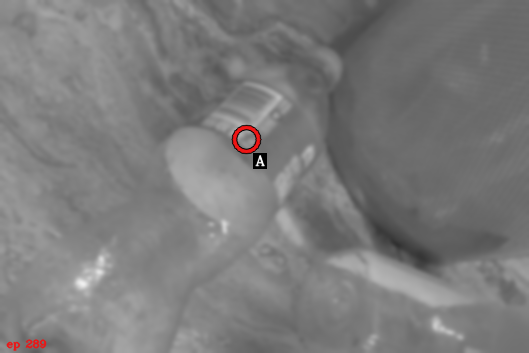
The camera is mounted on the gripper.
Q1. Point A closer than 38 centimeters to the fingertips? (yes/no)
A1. yes

